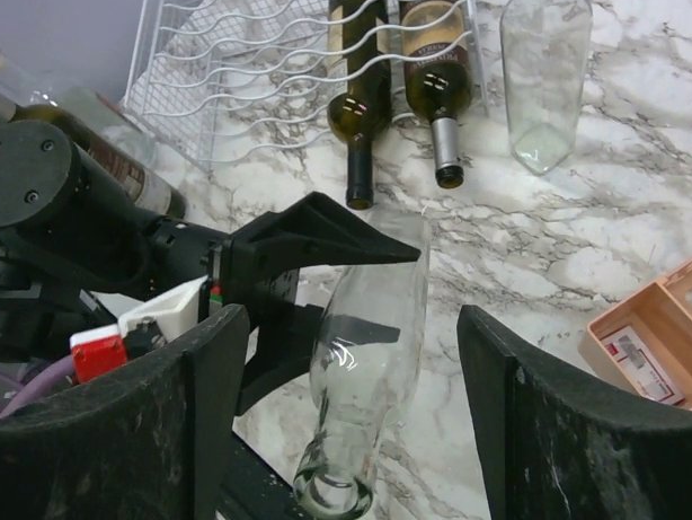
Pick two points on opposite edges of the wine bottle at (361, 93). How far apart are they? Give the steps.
Actual size ≈ 6.5 cm
Edges: (331, 95), (391, 93)
Apparent size = √((391 − 331)² + (95 − 93)²) = 60 px
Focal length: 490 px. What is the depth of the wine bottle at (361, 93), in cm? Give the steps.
Distance = focal length × actual size / apparent size = 490 × 6.5 / 60 = 53.1 cm
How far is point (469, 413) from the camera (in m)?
0.449
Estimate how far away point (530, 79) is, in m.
0.392
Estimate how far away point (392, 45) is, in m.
0.601
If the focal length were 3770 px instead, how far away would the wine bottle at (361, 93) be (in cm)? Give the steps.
Distance = focal length × actual size / apparent size = 3770 × 6.5 / 60 = 408.4 cm
